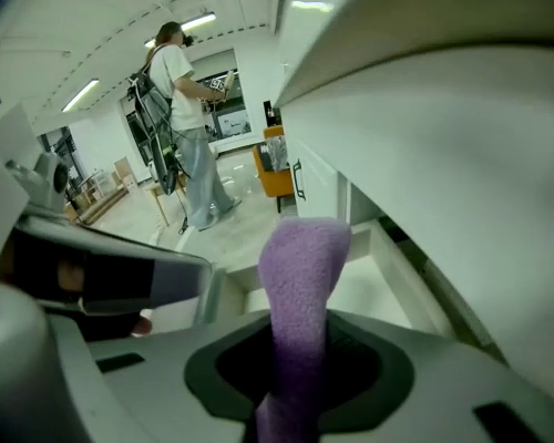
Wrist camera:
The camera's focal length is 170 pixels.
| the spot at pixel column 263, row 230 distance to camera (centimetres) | 120.3 |
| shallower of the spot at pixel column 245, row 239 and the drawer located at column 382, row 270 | drawer located at column 382, row 270 |
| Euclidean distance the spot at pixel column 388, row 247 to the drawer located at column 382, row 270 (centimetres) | 4.4 |
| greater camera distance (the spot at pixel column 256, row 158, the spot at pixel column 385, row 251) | spot at pixel column 256, row 158 |
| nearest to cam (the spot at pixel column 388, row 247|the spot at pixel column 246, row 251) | spot at pixel column 388, row 247 |
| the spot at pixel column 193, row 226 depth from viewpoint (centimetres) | 147.6 |
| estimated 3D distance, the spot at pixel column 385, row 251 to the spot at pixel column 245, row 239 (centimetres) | 106.9 |
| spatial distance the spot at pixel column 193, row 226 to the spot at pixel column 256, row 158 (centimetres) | 85.3 |
